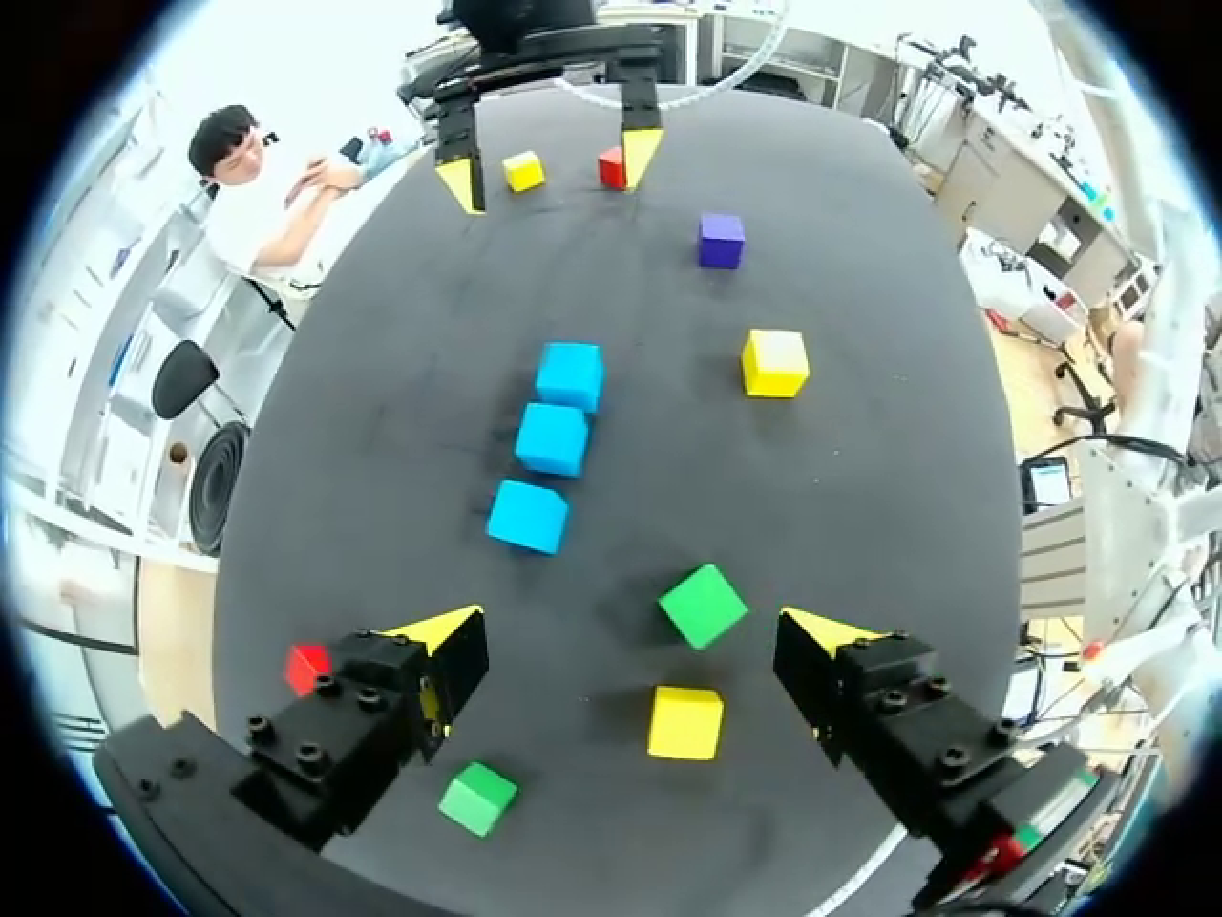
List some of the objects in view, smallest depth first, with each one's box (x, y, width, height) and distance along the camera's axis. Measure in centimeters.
yellow cube: [647, 686, 77, 74], 15.8 cm
green cube: [659, 564, 89, 86], 17.5 cm
blue cube: [487, 480, 82, 74], 19.4 cm
blue cube: [516, 403, 72, 75], 20.6 cm
yellow cube: [741, 329, 69, 68], 21.0 cm
blue cube: [537, 342, 66, 73], 21.7 cm
purple cube: [699, 214, 46, 55], 24.4 cm
red cube: [598, 147, 28, 42], 28.7 cm
yellow cube: [504, 151, 40, 42], 30.6 cm

